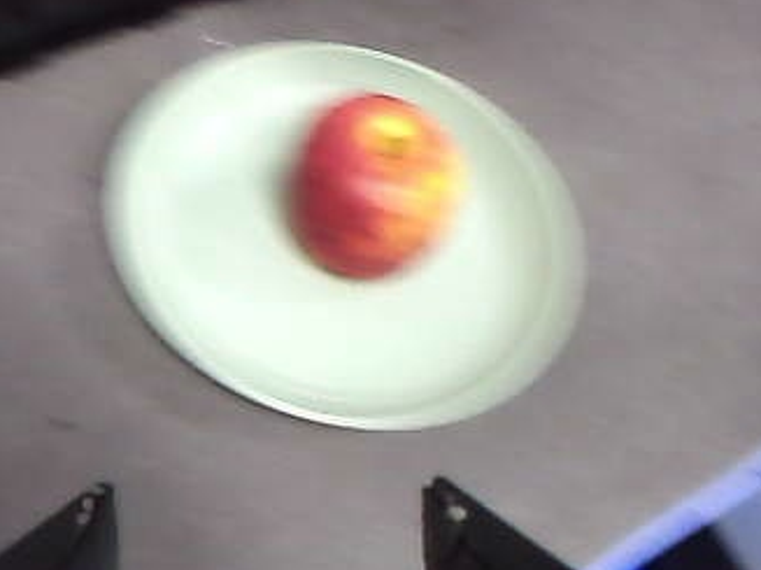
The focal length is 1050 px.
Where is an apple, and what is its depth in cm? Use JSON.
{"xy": [380, 175], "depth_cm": 43.2}
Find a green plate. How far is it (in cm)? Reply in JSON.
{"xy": [422, 347], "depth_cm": 45.6}
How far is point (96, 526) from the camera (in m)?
0.116
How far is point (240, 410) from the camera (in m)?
0.439
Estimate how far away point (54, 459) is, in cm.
42.0
